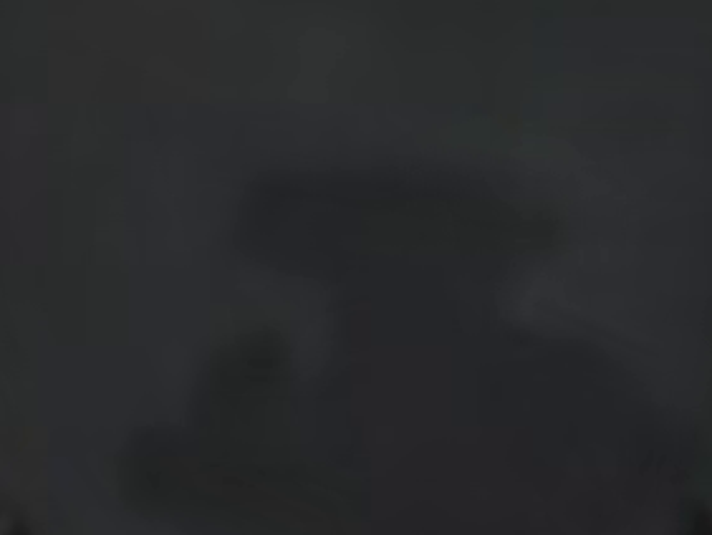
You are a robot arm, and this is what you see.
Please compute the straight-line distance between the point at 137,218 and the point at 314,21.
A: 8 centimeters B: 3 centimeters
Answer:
A
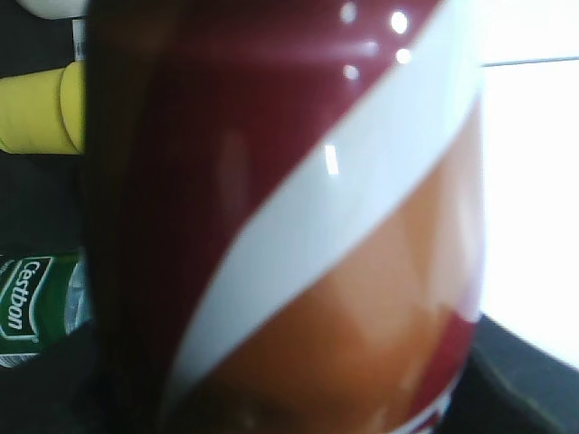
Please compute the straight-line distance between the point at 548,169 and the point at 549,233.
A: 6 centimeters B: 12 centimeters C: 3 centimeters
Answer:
A
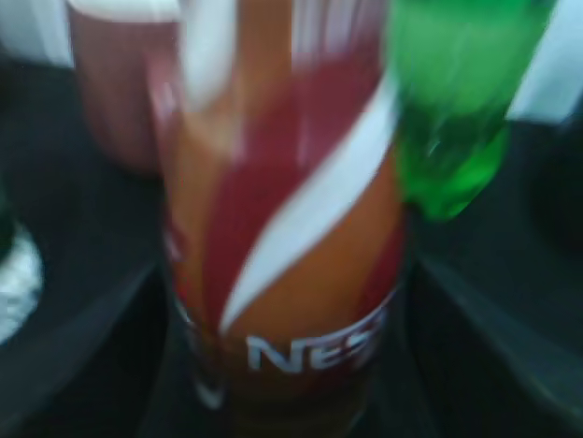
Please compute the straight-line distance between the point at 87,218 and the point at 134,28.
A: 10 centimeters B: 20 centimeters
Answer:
A
